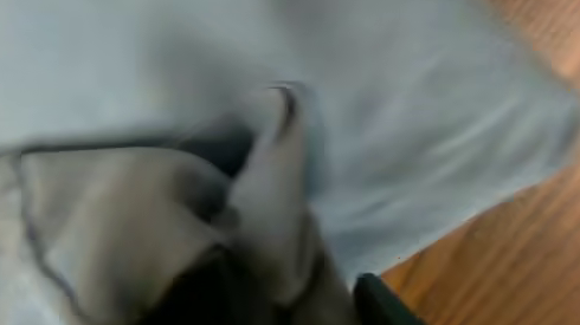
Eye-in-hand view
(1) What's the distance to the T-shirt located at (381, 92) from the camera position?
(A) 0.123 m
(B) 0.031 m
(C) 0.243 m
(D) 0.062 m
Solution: A
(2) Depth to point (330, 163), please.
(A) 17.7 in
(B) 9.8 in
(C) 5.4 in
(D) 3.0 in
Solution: C
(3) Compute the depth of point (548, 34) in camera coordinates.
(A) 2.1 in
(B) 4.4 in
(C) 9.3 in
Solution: B
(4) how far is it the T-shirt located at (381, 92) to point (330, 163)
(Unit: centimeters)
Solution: 3.1 cm.
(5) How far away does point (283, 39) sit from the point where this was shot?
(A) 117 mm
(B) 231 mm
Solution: A
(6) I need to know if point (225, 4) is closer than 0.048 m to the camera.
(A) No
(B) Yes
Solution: A
